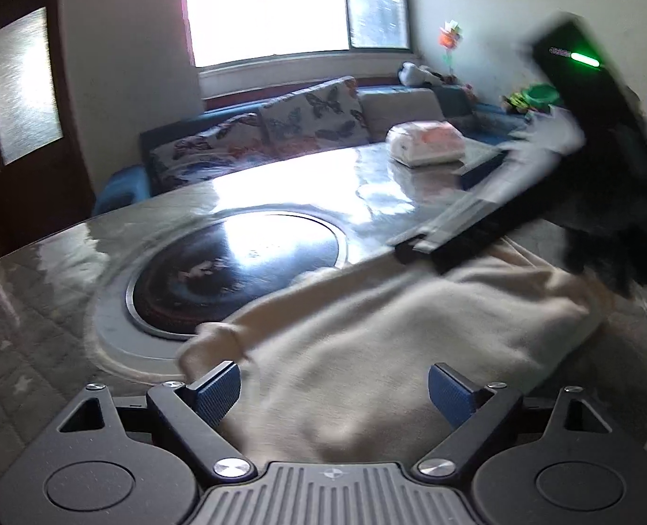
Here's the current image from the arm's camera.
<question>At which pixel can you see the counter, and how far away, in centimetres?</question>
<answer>x=73, y=271, 38.3 centimeters</answer>
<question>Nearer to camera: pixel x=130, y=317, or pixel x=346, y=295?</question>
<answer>pixel x=346, y=295</answer>
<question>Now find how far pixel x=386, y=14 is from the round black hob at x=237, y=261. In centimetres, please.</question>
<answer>336.1</answer>
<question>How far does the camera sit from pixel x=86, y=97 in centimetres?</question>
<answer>148.5</answer>
